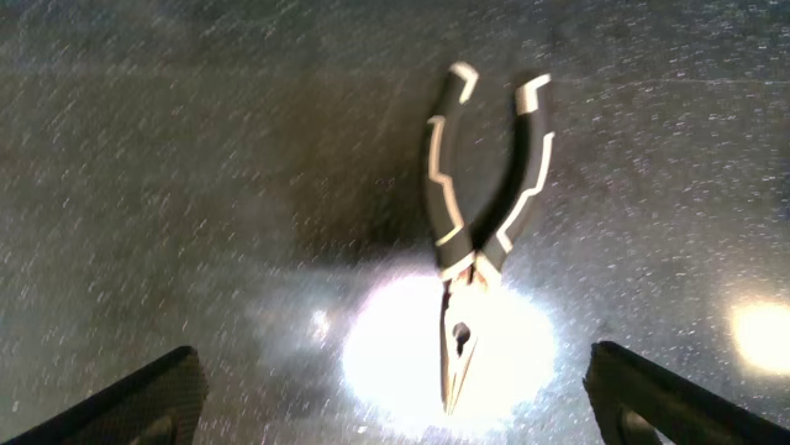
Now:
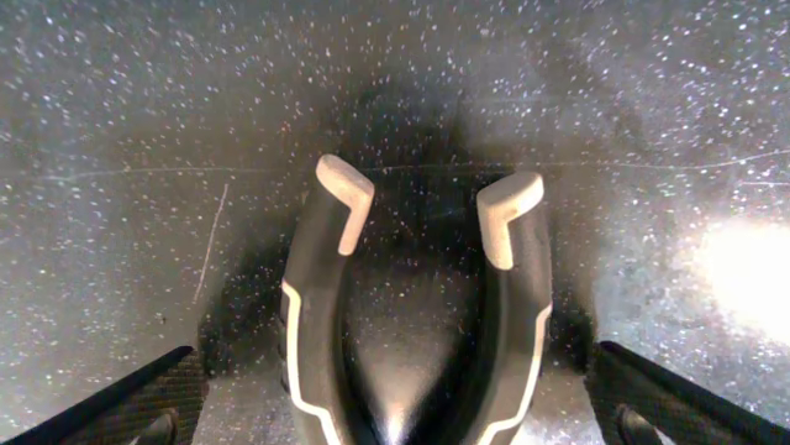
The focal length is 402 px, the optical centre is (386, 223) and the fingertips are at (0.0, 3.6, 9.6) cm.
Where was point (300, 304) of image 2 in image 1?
[443, 123]
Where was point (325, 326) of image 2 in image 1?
[451, 138]
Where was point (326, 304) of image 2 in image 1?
[453, 126]
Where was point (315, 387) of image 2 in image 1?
[444, 166]
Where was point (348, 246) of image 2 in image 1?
[463, 99]
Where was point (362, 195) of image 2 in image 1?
[471, 77]
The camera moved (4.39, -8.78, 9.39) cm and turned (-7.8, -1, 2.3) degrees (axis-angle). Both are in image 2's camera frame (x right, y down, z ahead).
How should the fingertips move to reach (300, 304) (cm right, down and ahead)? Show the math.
Match in image 1: (443, 123)
Lens distortion: small
Corrected for the turn = (443, 123) rotated by (7.8, 1, -2.3) degrees = (448, 60)
Parallax in y = 60 - 304 = -244 px
Pixels from centre = 60 - 223 = -163 px
Depth = (focal length * move down - pixels from centre * move ahead) / parallax = (402 * (-8.78) - (-163) * 9.39) / (-244) = (-3529.56 - (-1530.57)) / (-244) = -1998.99 / (-244) = 8.2 cm
Right of the camera = (x - centre x) * depth / focal length = (300 - 386) * 8.2 / 402 = -1.8 cm
Down from the camera = (y - centre y) * depth / focal length = (304 - 223) * 8.2 / 402 = 1.7 cm
Offset = (right, down, depth) - fingertips = (-1.8, 1.7, 8.2) - (0.0, 3.6, 9.6) = (-1.8, -1.9, -1.4) cm
If I closed now, would that point be between the fingertips? no
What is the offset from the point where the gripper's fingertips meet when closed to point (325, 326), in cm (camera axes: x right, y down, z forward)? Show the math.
Match in image 1: (451, 138)
Lens distortion: small
Corrected for the turn = (451, 138) rotated by (7.8, 1, -2.3) degrees = (456, 76)
Parallax in y = 76 - 326 = -250 px
Pixels from centre = 76 - 223 = -147 px
Depth = (focal length * move down - pixels from centre * move ahead) / parallax = (402 * (-8.78) - (-147) * 9.39) / (-250) = (-3529.56 - (-1380.33)) / (-250) = -2149.23 / (-250) = 8.6 cm
Right of the camera = (x - centre x) * depth / focal length = (325 - 386) * 8.6 / 402 = -1.3 cm
Down from the camera = (y - centre y) * depth / focal length = (326 - 223) * 8.6 / 402 = 2.2 cm
Offset = (right, down, depth) - fingertips = (-1.3, 2.2, 8.6) - (0.0, 3.6, 9.6) = (-1.3, -1.4, -1.0) cm
If I closed now, would that point be between the fingertips? maybe
